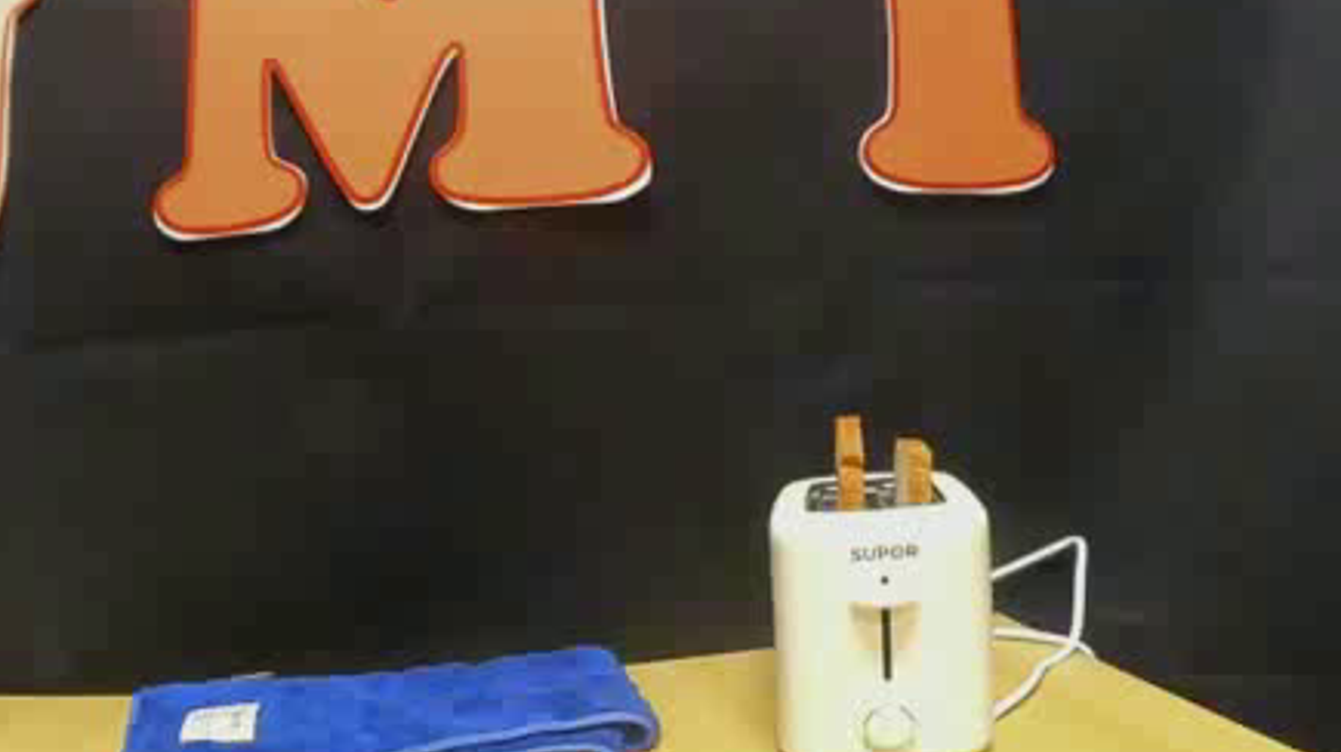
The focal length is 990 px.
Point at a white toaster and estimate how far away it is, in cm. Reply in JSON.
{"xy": [892, 562], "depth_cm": 51.1}
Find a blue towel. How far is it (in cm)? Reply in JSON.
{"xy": [482, 716], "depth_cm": 61.0}
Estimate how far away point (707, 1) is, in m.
0.672
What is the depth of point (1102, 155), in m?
0.714
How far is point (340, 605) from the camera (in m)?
0.732
